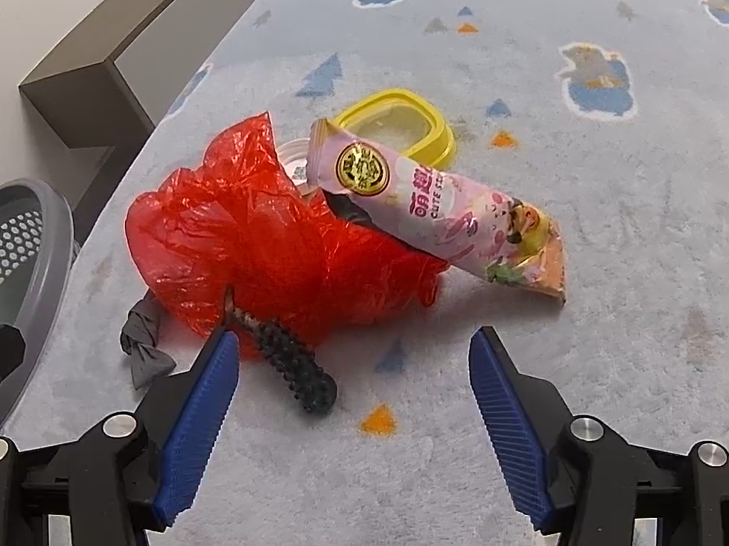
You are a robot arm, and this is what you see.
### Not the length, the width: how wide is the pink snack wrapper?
0.032 m wide.

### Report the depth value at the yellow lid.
Somewhere near 0.275 m.

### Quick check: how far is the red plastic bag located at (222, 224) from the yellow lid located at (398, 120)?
Just about 0.129 m.

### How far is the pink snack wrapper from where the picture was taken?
I'd say 0.176 m.

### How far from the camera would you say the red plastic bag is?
The red plastic bag sits about 0.209 m away.

